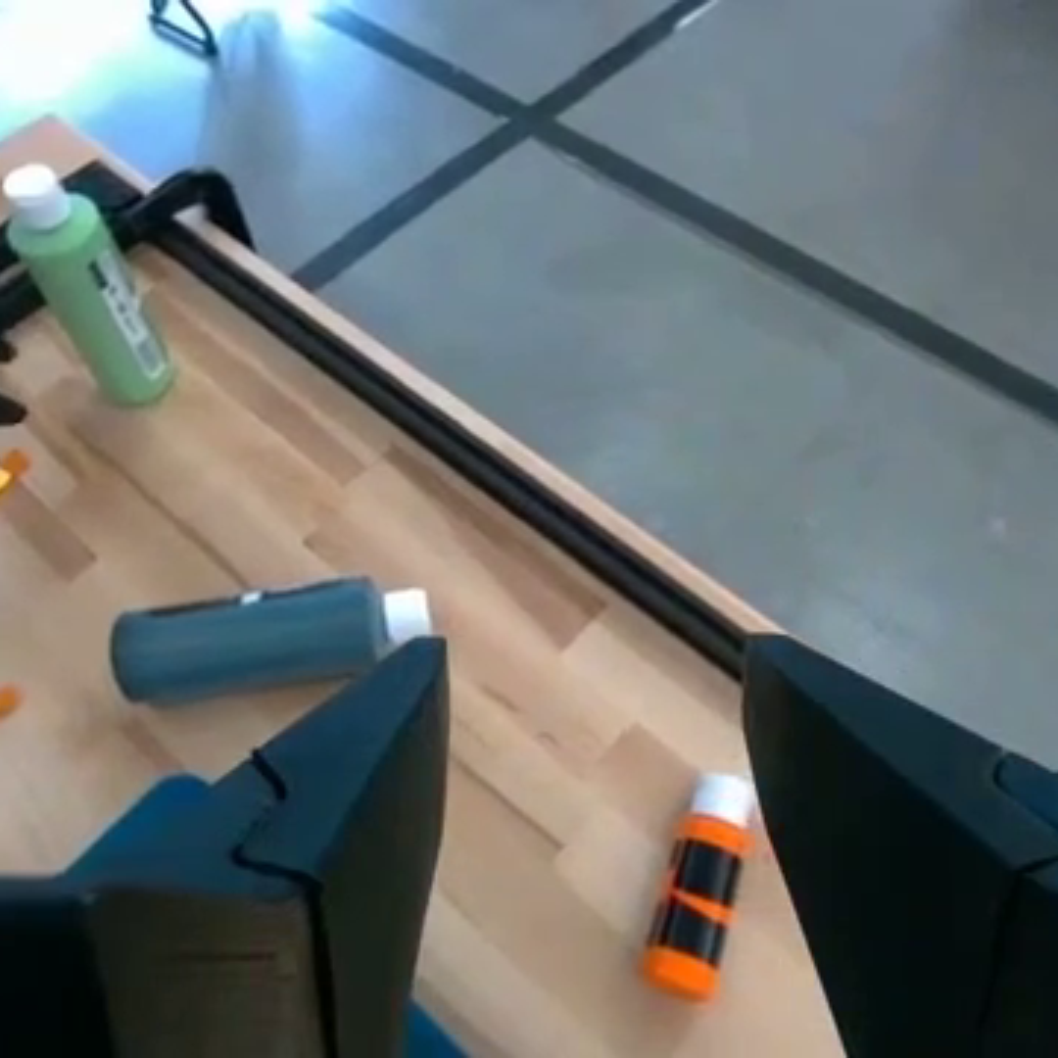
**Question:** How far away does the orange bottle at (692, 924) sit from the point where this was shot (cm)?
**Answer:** Around 42.6 cm

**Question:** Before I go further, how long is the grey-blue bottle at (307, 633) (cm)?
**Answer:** Around 16.2 cm

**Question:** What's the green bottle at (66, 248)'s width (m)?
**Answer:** Around 0.049 m

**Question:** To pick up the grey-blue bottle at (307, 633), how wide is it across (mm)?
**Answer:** Around 47 mm

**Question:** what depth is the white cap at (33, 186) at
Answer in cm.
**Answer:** Around 50.7 cm

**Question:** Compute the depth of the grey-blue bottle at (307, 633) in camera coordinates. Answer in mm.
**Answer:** Around 490 mm

